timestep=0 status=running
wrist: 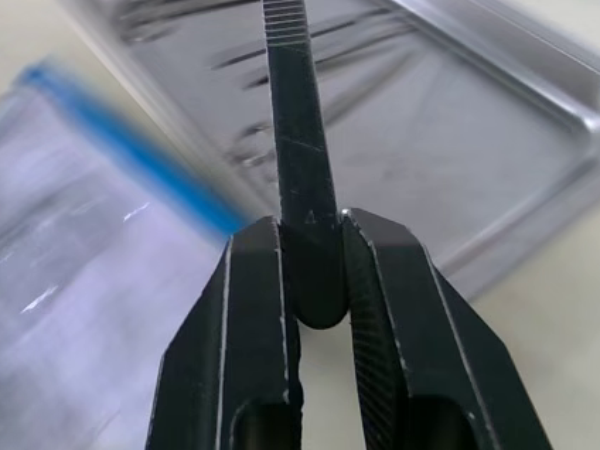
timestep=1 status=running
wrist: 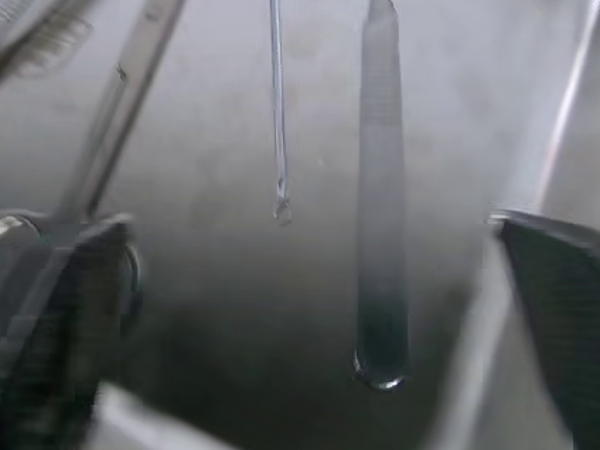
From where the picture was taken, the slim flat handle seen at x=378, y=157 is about 0.127 m away.
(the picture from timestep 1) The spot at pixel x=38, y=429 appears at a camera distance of 0.063 m.
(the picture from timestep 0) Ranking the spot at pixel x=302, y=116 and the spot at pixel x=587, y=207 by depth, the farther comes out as the spot at pixel x=587, y=207.
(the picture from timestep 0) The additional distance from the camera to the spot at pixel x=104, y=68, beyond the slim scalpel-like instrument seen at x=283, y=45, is 0.158 m.
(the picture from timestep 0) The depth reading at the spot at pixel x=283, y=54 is 0.119 m.
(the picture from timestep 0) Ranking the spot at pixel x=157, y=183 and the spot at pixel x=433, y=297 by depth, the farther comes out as the spot at pixel x=157, y=183.
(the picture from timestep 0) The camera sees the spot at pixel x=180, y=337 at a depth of 0.067 m.
